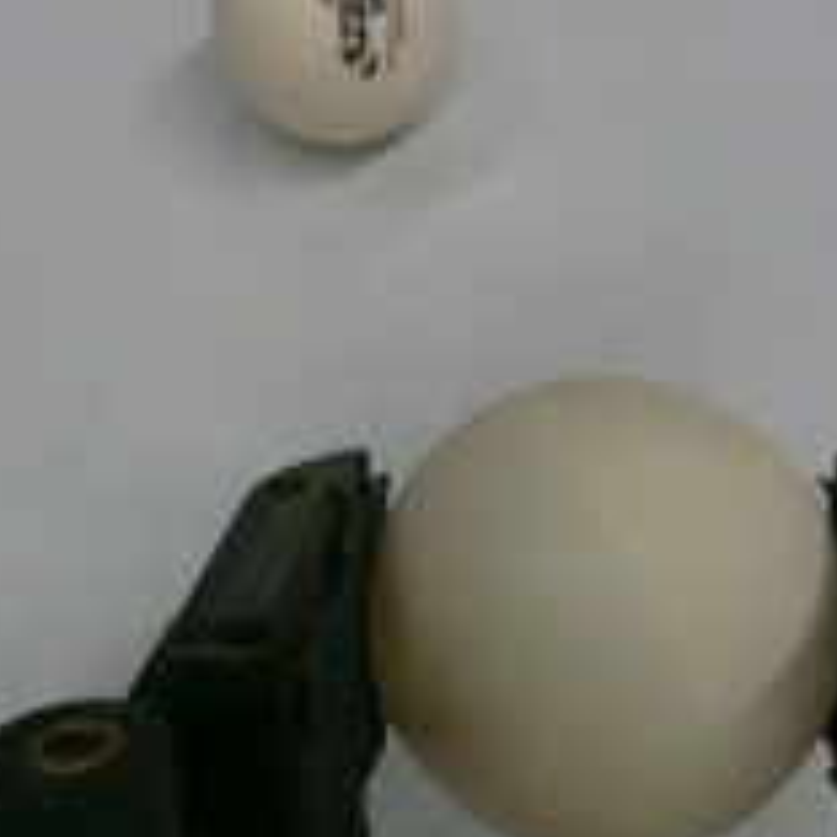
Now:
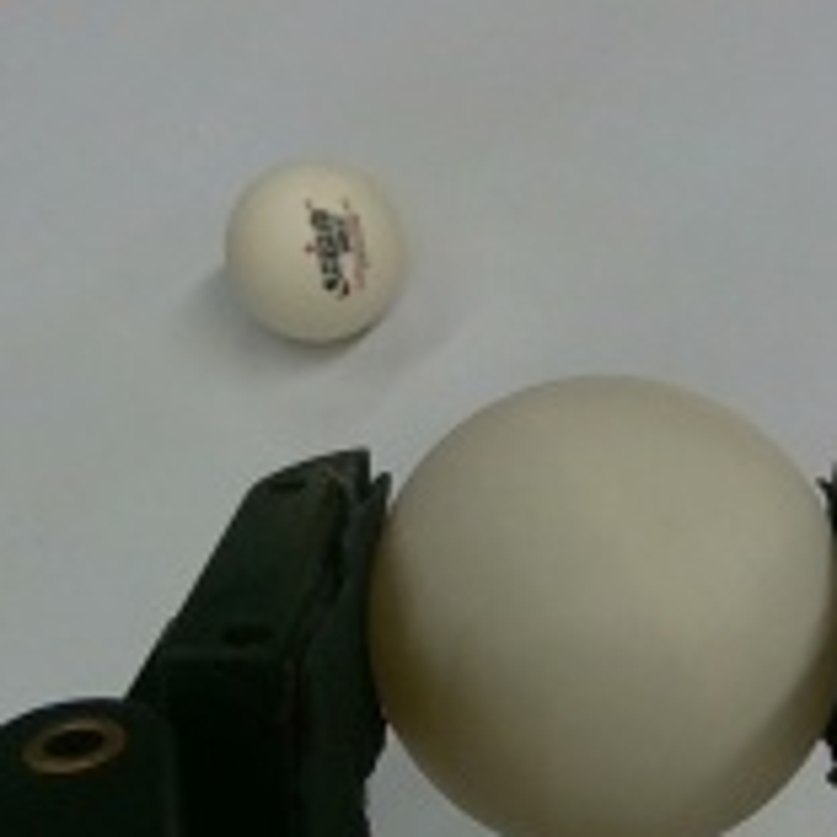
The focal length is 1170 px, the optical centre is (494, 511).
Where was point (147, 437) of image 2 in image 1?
[88, 246]
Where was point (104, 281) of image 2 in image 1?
[57, 41]
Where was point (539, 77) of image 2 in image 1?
out of view
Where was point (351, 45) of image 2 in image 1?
out of view
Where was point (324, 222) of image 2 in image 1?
out of view
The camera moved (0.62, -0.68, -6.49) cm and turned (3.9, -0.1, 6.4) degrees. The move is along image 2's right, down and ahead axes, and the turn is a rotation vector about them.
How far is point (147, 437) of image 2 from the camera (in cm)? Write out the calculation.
Match in image 1: (88, 246)
Lens distortion: small
Without the rotation = (88, 246) rotated by (-3.9, 0.1, -6.4) degrees = (73, 374)
Parallax in x = 73 - 147 = -74 px
Pixels from centre = 73 - 494 = -421 px
Depth = (focal length · move right - pixels from centre · move ahead) / parallax = (1170 · 0.62 - (-421) · (-6.49)) / (-74) = (725.4 - 2732.29) / (-74) = -2006.89 / (-74) = 27.1 cm
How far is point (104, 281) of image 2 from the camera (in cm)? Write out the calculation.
Match in image 1: (57, 41)
Lens distortion: small
Without the rotation = (57, 41) rotated by (-3.9, 0.1, -6.4) degrees = (25, 181)
Parallax in y = 181 - 281 = -100 px
Pixels from centre = 181 - 511 = -330 px
Depth = (focal length · move down - pixels from centre · move ahead) / parallax = (1170 · (-0.68) - (-330) · (-6.49)) / (-100) = (-795.6 - 2141.7) / (-100) = -2937.3 / (-100) = 29.4 cm
